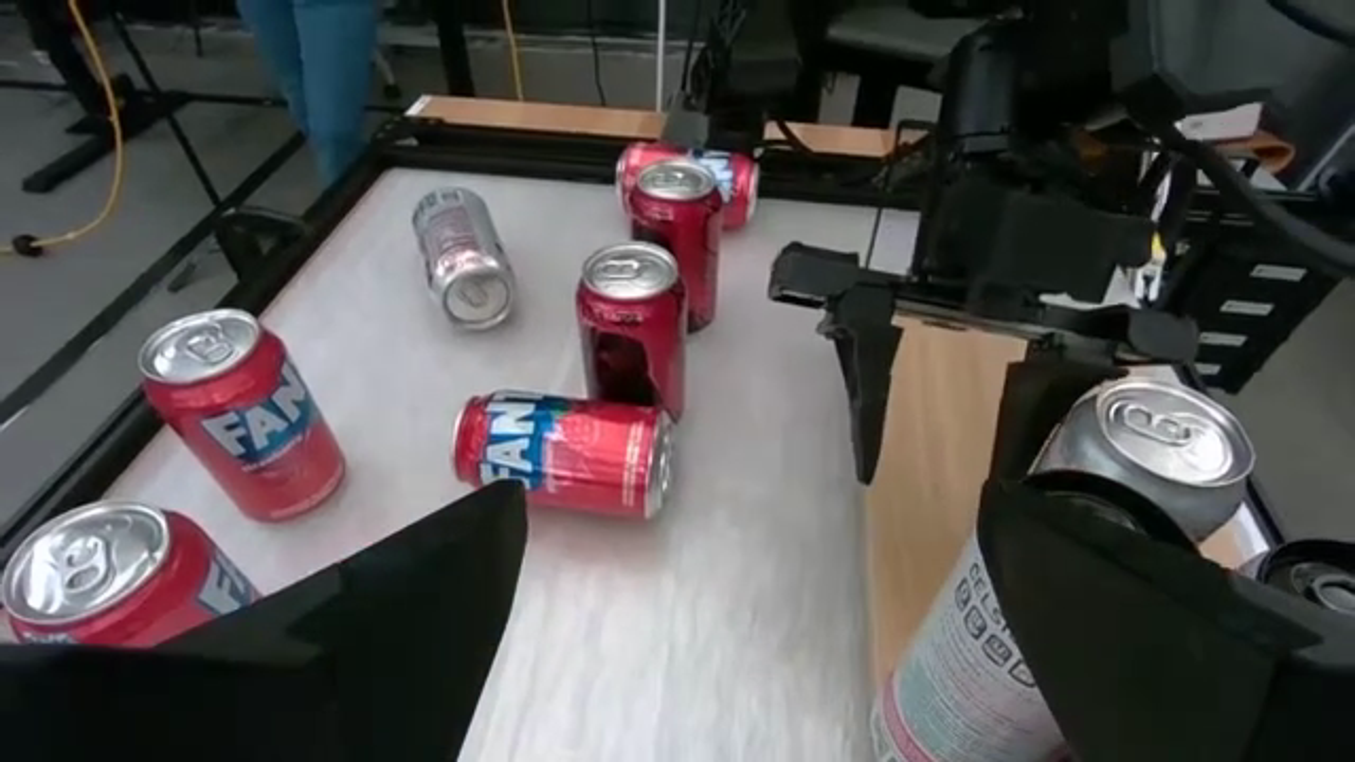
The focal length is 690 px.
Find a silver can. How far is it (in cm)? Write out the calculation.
Location: (468, 267)
Edge pixels: (425, 272), (501, 244)
Apparent size = √((501 − 425)² + (272 − 244)²) = 81 px
Real size ≈ 5.9 cm
Distance = focal length × real size ÷ apparent size = 690 × 5.9 ÷ 81 = 50.3 cm
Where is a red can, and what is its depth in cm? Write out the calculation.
Location: (585, 451)
Edge pixels: (454, 439), (671, 466)
Apparent size = √((671 − 454)² + (466 − 439)²) = 219 px
Real size ≈ 12.4 cm
Distance = focal length × real size ÷ apparent size = 690 × 12.4 ÷ 219 = 39.1 cm
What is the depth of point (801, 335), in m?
0.540
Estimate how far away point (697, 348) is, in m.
0.526
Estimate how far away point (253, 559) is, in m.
0.394
